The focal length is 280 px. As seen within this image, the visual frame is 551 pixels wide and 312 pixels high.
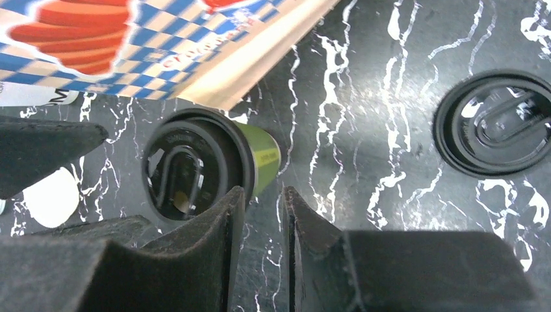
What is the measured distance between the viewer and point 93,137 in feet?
0.63

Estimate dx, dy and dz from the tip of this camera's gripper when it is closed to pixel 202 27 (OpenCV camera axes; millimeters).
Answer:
(-32, -88, 2)

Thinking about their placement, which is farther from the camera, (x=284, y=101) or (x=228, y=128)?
(x=284, y=101)

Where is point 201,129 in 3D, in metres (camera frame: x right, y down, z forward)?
(-0.047, -0.018, 0.177)

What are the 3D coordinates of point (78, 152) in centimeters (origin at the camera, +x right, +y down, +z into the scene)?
(-13.6, -0.4, 19.1)

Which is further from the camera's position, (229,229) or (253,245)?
(253,245)

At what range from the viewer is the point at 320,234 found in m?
0.08

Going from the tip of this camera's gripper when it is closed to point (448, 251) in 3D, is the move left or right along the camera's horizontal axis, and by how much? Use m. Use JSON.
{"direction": "right", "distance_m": 0.028}

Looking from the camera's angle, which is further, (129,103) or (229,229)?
(129,103)

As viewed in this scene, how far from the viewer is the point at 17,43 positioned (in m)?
0.10

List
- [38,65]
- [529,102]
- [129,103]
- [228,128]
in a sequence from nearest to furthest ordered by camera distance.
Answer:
[38,65]
[228,128]
[529,102]
[129,103]

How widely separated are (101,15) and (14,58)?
0.122 feet

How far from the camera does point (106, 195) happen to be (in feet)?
1.23

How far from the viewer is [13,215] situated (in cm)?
43.9

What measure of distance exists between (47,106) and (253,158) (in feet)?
1.24

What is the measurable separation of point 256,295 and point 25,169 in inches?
9.73

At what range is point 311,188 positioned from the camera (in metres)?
0.29

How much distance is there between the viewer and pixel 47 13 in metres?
0.09

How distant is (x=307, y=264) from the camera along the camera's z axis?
0.200ft

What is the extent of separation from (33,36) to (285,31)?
165mm

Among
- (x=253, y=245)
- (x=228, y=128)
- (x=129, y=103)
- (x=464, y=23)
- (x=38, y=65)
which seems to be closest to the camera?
(x=38, y=65)

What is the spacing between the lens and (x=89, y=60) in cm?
12.4

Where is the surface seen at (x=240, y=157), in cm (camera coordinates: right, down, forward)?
(-2.3, -0.1, 18.1)

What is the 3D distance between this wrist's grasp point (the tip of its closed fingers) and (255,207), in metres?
0.16

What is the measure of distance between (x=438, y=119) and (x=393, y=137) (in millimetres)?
39

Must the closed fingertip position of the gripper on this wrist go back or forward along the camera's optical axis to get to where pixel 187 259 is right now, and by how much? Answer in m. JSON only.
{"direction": "back", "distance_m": 0.087}

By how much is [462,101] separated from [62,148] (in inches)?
11.56
